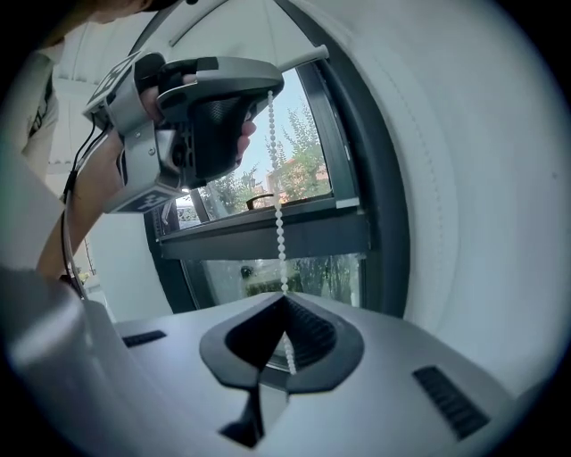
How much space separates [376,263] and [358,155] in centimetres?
15.3

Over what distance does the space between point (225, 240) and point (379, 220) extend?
29.3 cm

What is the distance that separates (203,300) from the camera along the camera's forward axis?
0.583 meters

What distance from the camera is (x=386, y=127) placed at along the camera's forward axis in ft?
0.376

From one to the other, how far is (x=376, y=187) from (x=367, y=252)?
0.107m

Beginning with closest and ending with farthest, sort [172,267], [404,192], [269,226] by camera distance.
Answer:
[404,192] < [269,226] < [172,267]

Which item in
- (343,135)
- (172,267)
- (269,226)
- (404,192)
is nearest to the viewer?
(404,192)

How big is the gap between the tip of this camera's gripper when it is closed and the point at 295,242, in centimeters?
12.9

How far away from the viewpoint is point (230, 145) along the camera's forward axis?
0.380 feet

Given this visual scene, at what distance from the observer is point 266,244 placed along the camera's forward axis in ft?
0.829

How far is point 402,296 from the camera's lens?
0.126 meters

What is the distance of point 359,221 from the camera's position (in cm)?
18.9

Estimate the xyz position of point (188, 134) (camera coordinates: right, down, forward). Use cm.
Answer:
(-9.3, -8.7, 9.8)

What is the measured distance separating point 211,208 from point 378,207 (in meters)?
0.682

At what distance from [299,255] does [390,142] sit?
21.0cm

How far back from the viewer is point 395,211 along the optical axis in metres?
0.124

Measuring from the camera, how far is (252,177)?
1.623ft

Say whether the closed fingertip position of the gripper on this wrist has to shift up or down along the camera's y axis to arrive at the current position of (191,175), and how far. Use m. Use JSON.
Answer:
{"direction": "up", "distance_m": 0.102}

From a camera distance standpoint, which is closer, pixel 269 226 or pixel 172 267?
pixel 269 226

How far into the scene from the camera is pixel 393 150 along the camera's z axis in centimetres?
11.7

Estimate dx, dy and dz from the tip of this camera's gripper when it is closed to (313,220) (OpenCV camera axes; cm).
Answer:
(5.2, -6.2, 10.8)

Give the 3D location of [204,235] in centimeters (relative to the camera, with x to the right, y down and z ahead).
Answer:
(-20.5, 2.4, 31.1)

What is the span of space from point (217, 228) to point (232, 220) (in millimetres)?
50

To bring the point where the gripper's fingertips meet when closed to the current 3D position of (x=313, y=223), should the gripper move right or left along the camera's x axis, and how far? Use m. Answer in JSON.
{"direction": "right", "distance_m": 0.052}

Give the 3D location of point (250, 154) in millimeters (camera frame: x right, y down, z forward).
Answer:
(-136, -273, 476)

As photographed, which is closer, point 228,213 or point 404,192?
point 404,192

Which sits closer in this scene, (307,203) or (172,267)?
(307,203)
